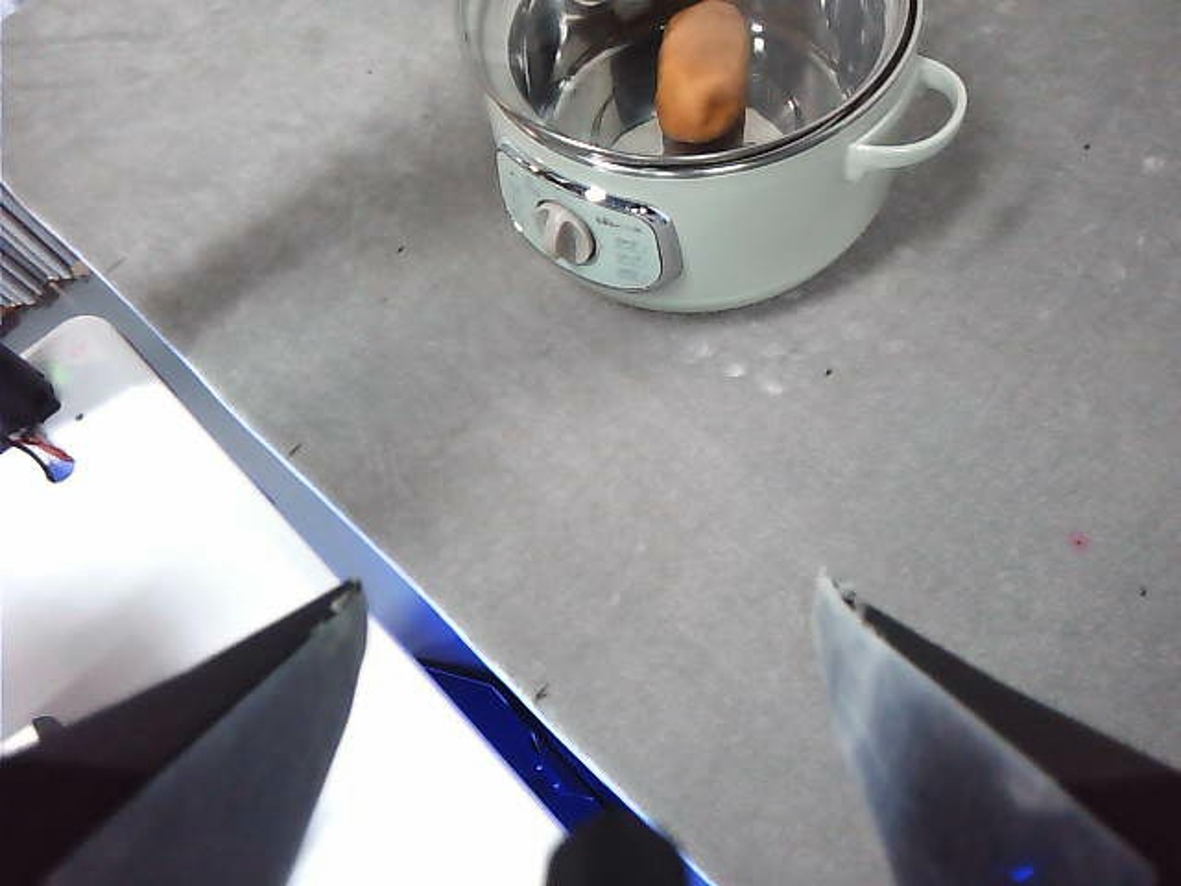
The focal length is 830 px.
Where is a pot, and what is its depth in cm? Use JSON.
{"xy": [739, 242], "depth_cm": 44.1}
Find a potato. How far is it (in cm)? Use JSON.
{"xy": [705, 71], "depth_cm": 47.1}
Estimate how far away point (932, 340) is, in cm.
49.3
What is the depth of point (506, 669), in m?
0.44
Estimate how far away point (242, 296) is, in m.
0.57
